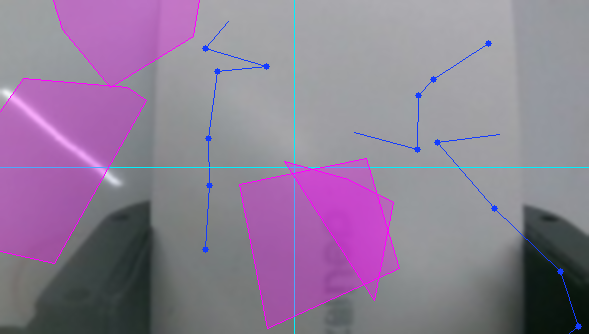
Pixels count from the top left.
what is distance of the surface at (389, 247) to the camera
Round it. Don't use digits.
Eight centimetres.
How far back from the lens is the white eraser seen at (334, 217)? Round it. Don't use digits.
Nine centimetres.
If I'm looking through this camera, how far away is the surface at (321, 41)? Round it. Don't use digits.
Nine centimetres.
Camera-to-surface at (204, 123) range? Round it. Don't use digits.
Nine centimetres.
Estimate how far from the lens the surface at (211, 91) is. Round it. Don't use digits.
Nine centimetres.
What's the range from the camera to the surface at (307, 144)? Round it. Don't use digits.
Nine centimetres.
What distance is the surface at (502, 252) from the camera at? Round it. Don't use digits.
Nine centimetres.
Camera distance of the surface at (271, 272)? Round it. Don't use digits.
Eight centimetres.
